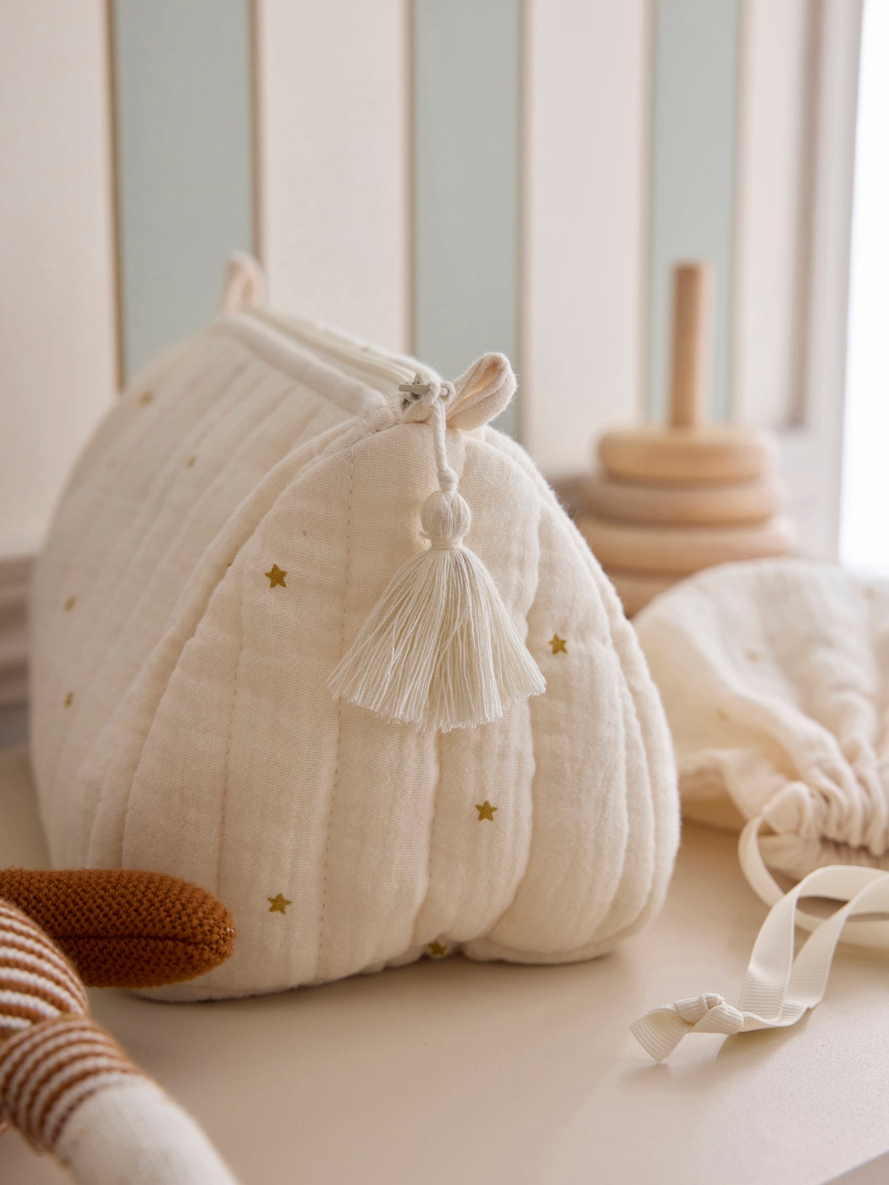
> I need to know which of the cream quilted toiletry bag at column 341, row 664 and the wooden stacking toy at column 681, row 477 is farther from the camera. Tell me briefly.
The wooden stacking toy is more distant.
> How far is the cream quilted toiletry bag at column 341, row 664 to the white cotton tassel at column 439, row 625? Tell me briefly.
The distance is about 29 mm.
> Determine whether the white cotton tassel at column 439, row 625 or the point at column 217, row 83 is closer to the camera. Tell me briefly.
Going with the white cotton tassel at column 439, row 625.
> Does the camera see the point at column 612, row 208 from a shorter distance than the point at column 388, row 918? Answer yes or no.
No.
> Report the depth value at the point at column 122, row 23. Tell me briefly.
About 749 mm from the camera.
